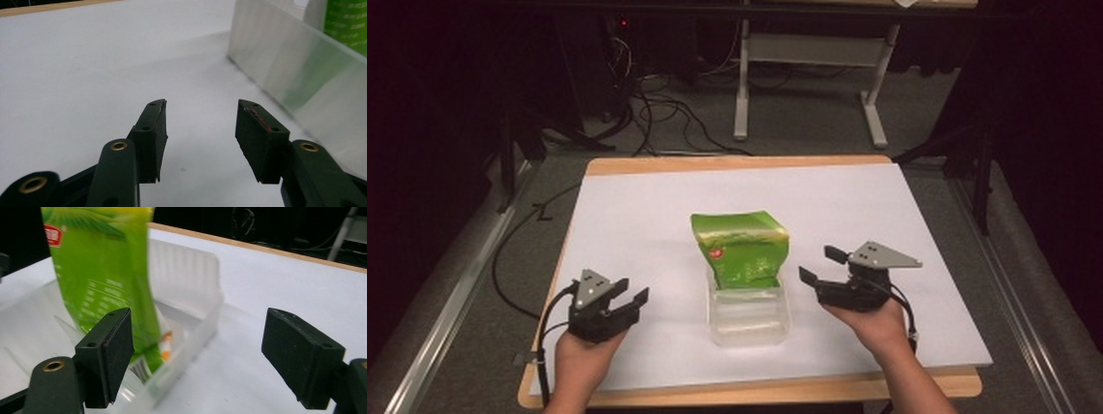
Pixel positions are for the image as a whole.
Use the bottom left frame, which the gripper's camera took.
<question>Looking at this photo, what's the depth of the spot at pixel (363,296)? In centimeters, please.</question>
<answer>Somewhere near 30.2 cm.</answer>
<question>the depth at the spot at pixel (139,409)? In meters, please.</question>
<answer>Looks like 0.173 m.</answer>
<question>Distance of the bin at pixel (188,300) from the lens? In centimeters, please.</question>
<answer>Roughly 28.6 cm.</answer>
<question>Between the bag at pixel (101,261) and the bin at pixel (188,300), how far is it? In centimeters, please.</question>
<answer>I'd say 14.7 cm.</answer>
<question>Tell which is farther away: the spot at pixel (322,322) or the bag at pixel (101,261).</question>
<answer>The spot at pixel (322,322) is more distant.</answer>
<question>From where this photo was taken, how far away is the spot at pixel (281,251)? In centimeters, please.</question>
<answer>I'd say 42.0 cm.</answer>
